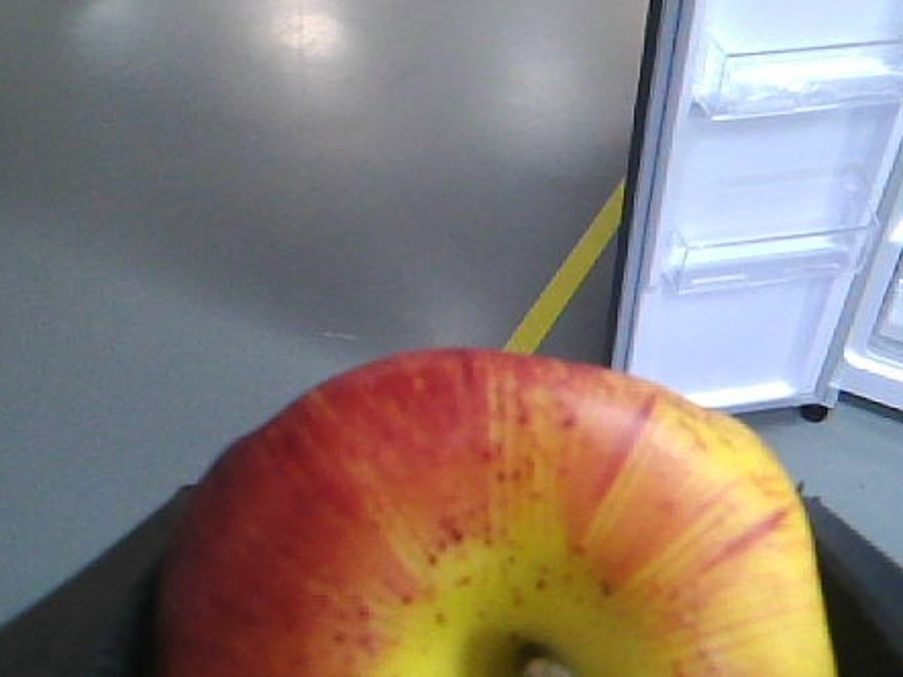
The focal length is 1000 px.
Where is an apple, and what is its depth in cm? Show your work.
Pixel: (492, 590)
Edge pixels: (160, 591), (820, 591)
Apparent span = 820 − 160 = 660 px
Actual span ≈ 6.0 cm
Distance from the camera = focal length × actual span / apparent span = 1000 × 6.0 / 660 = 9.1 cm
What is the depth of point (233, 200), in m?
2.140
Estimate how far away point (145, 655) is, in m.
0.088
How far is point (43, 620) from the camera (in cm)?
8.6
